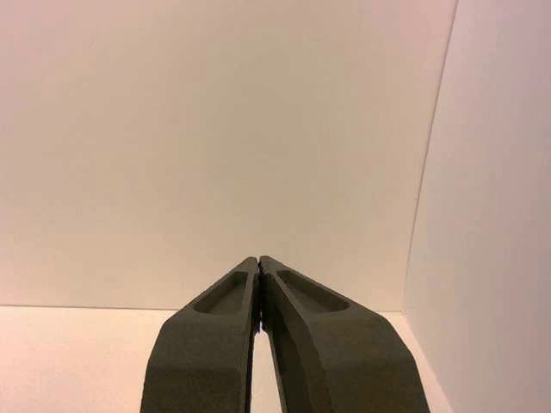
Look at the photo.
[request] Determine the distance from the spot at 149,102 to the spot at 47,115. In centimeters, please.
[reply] About 15.9 cm
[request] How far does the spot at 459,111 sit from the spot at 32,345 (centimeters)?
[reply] About 75.2 cm
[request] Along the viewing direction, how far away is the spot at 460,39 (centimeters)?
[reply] About 51.8 cm
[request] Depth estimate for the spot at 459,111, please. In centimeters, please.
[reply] About 51.8 cm
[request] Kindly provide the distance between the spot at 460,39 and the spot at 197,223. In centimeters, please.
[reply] About 46.1 cm
